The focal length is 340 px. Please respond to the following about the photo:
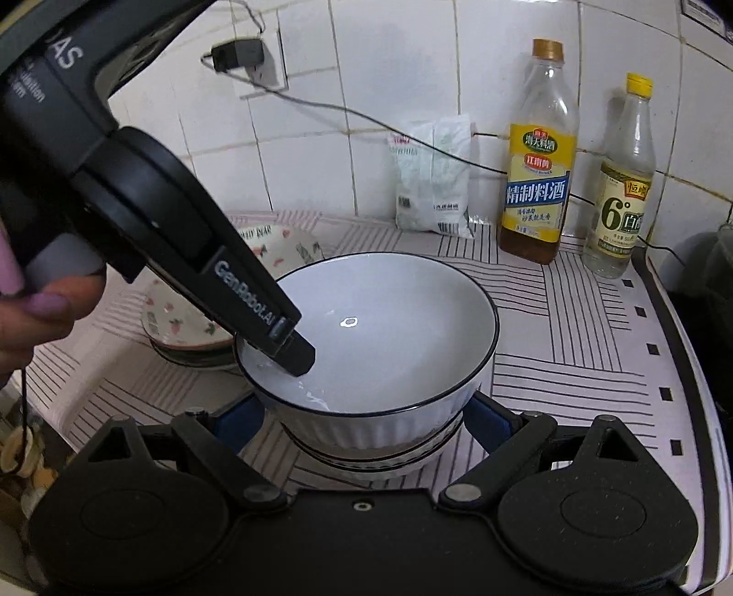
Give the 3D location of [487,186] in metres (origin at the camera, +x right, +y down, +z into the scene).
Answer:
(0.169, -0.174, 0.413)

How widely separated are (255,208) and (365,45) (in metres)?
0.329

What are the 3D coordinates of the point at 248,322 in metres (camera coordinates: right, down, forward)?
(-0.038, 0.002, 0.112)

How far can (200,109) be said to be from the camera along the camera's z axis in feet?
1.456

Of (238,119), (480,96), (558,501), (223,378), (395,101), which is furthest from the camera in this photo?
(238,119)

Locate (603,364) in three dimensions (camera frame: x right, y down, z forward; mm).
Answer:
(218, 43, 249)

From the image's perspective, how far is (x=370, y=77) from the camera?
359mm

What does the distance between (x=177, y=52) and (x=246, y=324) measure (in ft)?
1.887

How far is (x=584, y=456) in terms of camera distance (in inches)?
2.41

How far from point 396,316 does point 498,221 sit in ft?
1.125

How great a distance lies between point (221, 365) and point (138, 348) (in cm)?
14.3

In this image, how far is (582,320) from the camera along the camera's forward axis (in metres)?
0.292

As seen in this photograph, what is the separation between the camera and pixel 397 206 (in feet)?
1.404

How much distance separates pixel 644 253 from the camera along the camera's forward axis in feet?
1.218

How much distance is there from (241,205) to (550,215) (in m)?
0.488

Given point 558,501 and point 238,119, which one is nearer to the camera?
point 558,501

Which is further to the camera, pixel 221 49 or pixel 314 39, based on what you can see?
pixel 314 39

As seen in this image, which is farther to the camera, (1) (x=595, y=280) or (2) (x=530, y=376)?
(1) (x=595, y=280)

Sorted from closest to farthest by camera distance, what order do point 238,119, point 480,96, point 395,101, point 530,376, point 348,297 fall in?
point 348,297 < point 530,376 < point 480,96 < point 395,101 < point 238,119

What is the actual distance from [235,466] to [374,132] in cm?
44.9

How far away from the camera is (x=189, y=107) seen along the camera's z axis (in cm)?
44.4

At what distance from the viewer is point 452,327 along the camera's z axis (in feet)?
0.521

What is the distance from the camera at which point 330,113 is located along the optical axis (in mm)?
409
